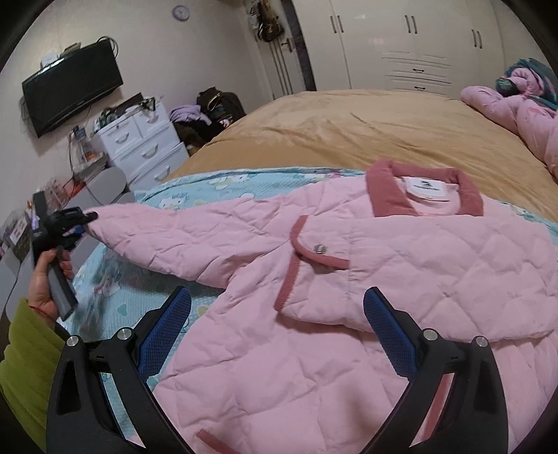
Prompt: Where in the image can you see a blue sheet? If something is missing from the image, reply N/A.
Response: 181,203

